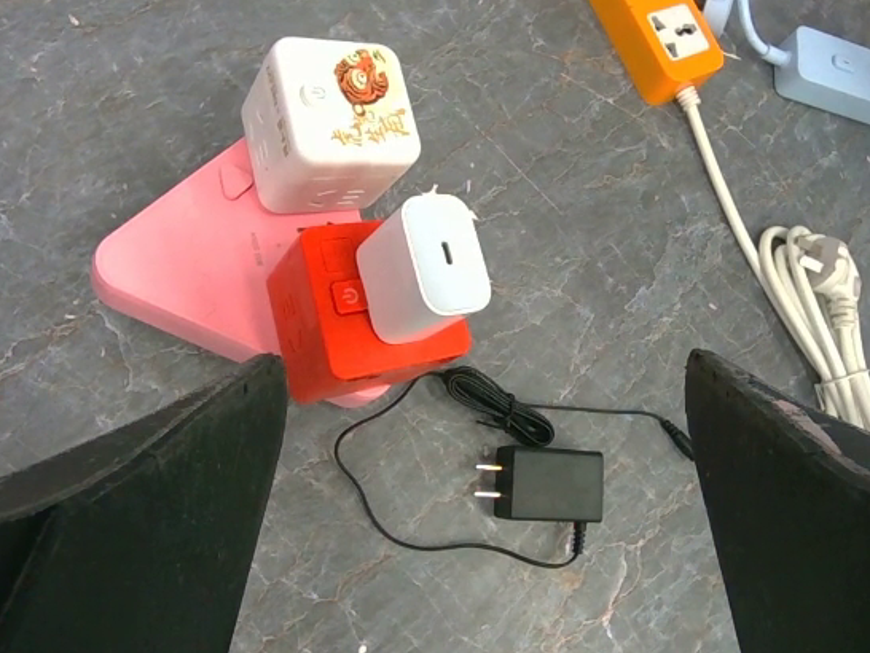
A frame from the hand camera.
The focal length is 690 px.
If the camera were centred on the white power strip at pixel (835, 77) and should pan to centre the black adapter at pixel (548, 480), which pan direction would be an error, left or right? Right
If I push the white power strip from its left side, will it move away from the centre or toward the centre of the photo? Away from the centre
